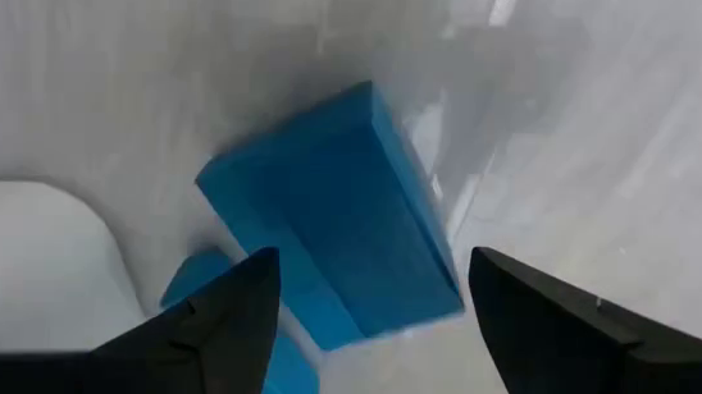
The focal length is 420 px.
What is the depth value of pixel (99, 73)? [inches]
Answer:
Estimated at 4.5 inches.
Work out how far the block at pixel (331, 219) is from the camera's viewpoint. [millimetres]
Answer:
Approximately 107 millimetres.
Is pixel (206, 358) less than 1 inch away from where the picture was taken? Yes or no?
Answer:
no
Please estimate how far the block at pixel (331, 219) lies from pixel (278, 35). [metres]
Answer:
That's roughly 0.050 metres.
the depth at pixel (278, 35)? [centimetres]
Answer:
Maybe 10.8 centimetres.
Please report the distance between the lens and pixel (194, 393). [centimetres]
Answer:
Roughly 5.8 centimetres.
